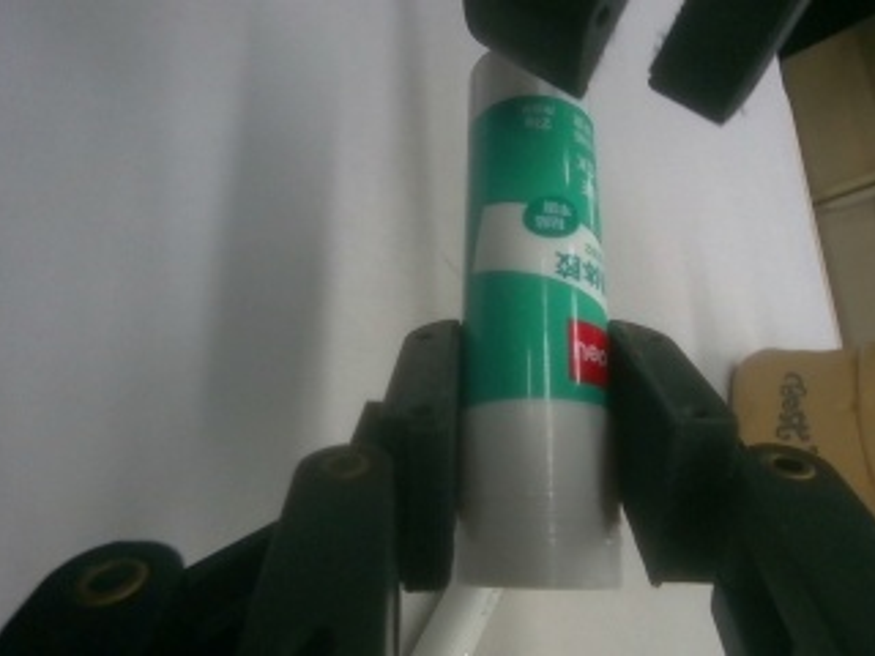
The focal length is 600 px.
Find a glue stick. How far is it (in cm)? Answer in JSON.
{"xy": [540, 498], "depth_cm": 7.3}
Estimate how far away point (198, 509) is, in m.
0.117
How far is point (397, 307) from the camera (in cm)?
16.2
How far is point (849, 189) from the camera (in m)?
1.506
